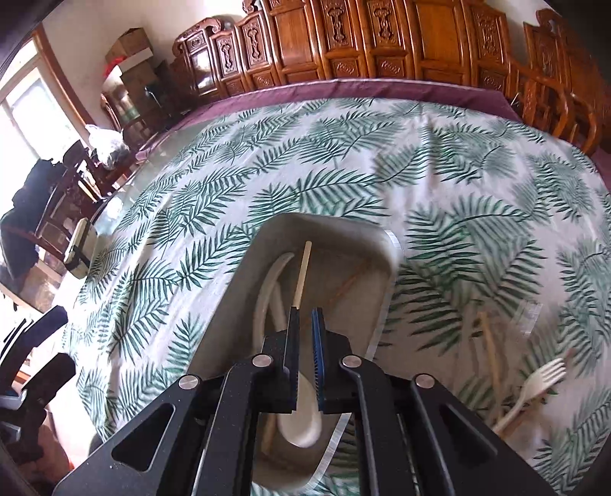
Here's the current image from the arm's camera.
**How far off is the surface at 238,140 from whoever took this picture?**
The camera is 46.0 cm from the surface at 238,140.

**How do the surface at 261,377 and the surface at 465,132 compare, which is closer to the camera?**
That would be the surface at 261,377.

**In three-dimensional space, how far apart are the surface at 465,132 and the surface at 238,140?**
~46.1 cm

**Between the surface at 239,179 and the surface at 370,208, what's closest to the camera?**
The surface at 370,208, by the look of it.

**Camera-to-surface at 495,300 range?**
16.4 cm or so.

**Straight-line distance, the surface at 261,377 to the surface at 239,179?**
~34.8 cm

